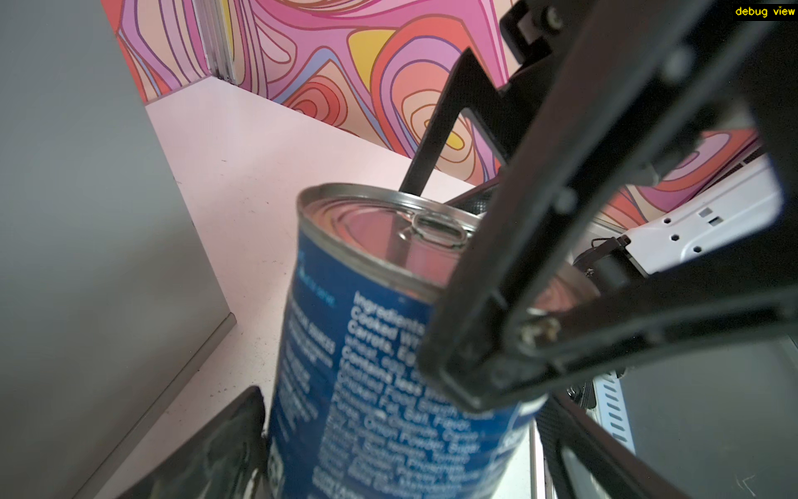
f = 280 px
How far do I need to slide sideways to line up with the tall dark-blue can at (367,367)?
6 mm left.
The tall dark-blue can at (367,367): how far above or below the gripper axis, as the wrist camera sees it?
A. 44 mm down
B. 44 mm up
B.
